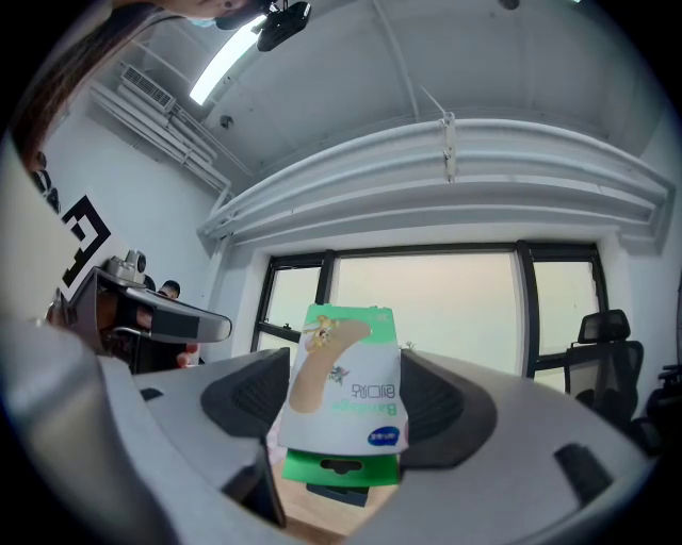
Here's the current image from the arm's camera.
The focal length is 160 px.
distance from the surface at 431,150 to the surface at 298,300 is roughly 171.9 centimetres
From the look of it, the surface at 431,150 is 69.4 centimetres from the camera.
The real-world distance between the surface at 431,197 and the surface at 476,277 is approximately 69.2 centimetres.
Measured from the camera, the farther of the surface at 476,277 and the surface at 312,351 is the surface at 476,277.
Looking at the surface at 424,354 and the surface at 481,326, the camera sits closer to the surface at 424,354.
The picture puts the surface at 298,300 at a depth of 171.0 centimetres.
